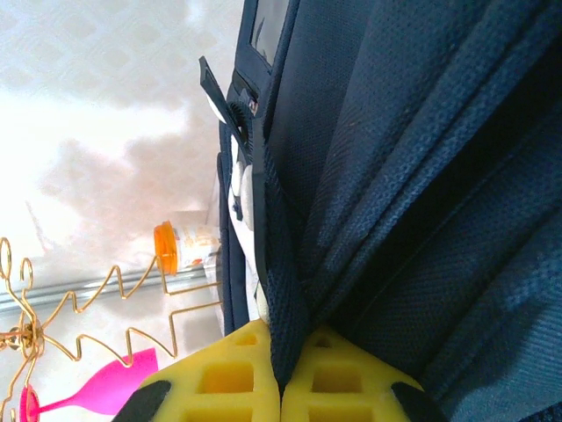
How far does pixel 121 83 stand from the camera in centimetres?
43.6

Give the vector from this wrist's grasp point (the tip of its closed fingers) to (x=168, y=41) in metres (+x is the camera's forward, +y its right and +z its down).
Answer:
(0.326, -0.138, -0.246)

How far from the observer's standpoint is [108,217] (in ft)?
2.02

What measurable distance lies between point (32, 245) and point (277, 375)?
68.6cm

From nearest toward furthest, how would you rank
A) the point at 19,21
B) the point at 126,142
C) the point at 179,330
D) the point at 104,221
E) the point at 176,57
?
the point at 19,21
the point at 176,57
the point at 126,142
the point at 104,221
the point at 179,330

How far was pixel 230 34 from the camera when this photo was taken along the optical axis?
0.44m

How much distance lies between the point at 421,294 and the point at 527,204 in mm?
25

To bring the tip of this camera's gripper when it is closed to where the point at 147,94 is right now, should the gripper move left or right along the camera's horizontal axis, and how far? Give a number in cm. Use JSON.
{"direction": "left", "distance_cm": 18.0}

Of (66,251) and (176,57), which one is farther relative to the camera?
(66,251)

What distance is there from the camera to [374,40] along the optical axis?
0.06 m

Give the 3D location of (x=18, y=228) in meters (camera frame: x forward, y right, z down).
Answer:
(0.555, -0.426, 0.023)

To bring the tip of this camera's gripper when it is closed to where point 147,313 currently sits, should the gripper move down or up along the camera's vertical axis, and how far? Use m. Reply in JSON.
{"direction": "down", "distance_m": 0.189}

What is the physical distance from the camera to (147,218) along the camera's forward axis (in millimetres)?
660

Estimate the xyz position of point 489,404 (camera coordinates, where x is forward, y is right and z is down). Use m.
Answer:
(0.067, 0.041, 0.038)

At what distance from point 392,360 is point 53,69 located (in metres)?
0.47

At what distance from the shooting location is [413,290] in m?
0.07

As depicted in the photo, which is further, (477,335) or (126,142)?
(126,142)

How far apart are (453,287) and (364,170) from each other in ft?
0.09

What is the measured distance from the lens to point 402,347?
0.07 m

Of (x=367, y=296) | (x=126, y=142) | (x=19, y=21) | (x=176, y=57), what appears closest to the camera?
(x=367, y=296)

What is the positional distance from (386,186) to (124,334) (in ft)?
2.63

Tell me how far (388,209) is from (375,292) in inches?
0.84

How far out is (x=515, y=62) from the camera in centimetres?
5.0

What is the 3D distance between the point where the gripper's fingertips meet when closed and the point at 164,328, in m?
0.75

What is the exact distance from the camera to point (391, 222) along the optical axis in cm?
6.6

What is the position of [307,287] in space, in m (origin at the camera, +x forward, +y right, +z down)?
(0.081, 0.006, 0.017)
